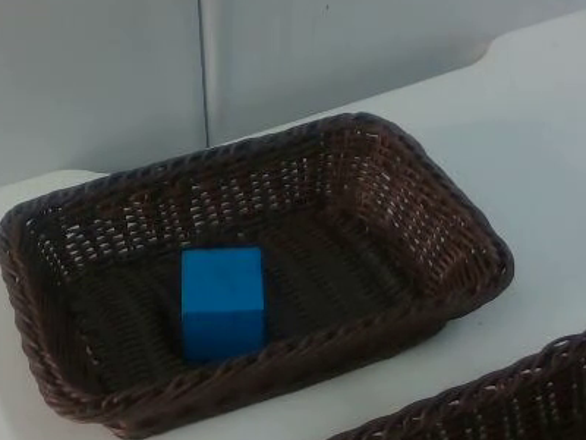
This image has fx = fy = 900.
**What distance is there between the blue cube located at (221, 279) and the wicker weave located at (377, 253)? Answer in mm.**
about 140 millimetres

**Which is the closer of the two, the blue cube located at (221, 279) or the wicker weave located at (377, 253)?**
the blue cube

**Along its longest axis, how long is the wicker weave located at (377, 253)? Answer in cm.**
about 29.4 centimetres

